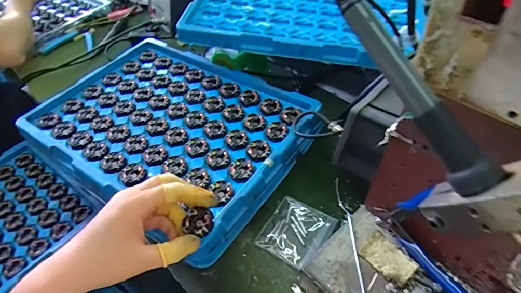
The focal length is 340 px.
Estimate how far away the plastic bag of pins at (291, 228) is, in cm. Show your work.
Opposite edges: (311, 207), (279, 259)
Real size ≈ 7.3 cm
Size in the image = √((311 - 279)² + (259 - 207)²) = 61 px
Depth = focal length · real size / size in the image = 340 · 7.3 / 61 = 40.7 cm
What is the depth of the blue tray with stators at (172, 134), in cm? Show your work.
Opposite edges: (32, 109), (226, 251)
Real size ≈ 35.9 cm
Size in the image = √((226 - 32)² + (251 - 109)²) = 240 px
Depth = focal length · real size / size in the image = 340 · 35.9 / 240 = 50.9 cm
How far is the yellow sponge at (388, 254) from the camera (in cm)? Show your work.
Opposite edges: (367, 239), (410, 277)
Real size ≈ 5.6 cm
Size in the image = √((410 - 367)² + (277 - 239)²) = 57 px
Depth = focal length · real size / size in the image = 340 · 5.6 / 57 = 33.4 cm
